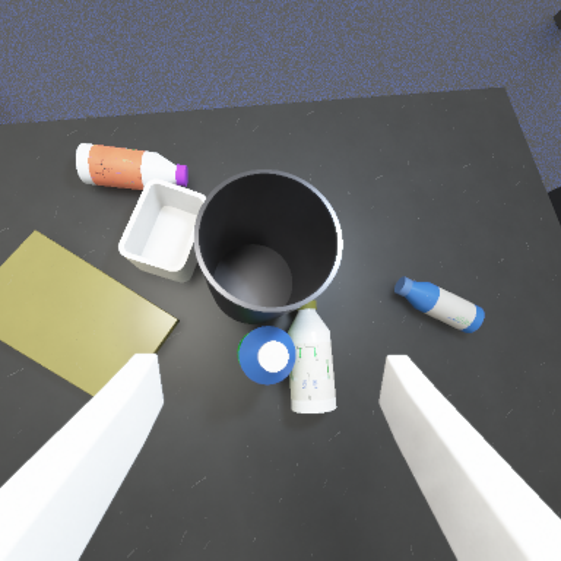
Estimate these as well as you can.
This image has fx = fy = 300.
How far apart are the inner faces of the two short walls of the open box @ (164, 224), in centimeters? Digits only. 10.1
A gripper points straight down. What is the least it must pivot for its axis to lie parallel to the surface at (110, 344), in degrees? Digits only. 90
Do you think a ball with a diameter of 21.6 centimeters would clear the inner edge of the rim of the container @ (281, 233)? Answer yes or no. No.
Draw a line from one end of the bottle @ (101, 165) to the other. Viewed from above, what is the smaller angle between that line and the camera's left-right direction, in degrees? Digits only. 2
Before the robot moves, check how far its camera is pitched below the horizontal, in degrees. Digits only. 75
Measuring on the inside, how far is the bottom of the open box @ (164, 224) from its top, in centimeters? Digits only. 6.8
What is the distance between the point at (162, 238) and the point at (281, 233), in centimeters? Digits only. 18.4
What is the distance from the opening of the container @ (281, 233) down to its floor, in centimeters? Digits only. 20.7
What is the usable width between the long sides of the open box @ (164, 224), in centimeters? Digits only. 7.1
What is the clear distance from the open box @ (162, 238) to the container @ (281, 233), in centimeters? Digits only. 2.5
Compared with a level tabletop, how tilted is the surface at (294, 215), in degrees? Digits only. 90
